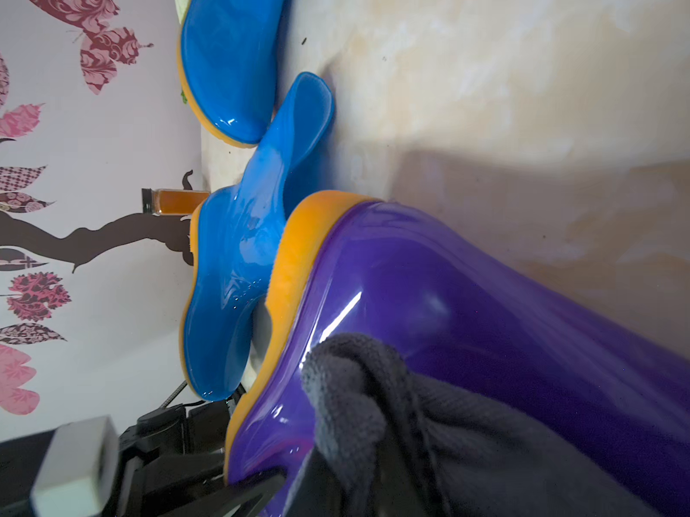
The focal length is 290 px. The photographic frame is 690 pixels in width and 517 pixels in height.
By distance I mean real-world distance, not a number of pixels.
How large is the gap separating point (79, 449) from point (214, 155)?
1.543 ft

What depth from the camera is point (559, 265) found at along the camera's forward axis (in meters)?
0.10

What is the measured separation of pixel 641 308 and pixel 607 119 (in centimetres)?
5.7

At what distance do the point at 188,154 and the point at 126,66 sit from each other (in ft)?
0.58

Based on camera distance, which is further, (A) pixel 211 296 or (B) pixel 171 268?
(B) pixel 171 268

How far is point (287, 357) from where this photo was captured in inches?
5.96

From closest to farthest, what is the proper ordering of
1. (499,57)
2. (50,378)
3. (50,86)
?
(499,57) → (50,86) → (50,378)

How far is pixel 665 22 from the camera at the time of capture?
78mm

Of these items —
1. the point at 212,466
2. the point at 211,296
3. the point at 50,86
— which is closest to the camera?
the point at 212,466

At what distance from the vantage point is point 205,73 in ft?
0.81

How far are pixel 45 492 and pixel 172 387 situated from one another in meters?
0.68

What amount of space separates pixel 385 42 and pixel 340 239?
119mm

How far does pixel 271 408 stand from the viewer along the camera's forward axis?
16.6 cm

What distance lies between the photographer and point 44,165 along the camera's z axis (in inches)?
21.17

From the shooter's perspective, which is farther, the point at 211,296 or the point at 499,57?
the point at 211,296

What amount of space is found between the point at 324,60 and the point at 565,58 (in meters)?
0.17

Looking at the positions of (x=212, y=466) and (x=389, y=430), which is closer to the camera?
(x=389, y=430)

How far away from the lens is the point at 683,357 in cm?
8.0

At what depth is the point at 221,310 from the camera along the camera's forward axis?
358 mm

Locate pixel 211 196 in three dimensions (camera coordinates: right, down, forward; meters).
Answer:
(-0.170, -0.074, 0.374)

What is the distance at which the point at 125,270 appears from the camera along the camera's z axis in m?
0.63

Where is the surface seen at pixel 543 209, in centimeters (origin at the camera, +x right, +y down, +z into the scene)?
(7.6, -1.8, 10.6)

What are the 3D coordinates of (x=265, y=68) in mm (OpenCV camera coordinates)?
(-73, -163, 263)
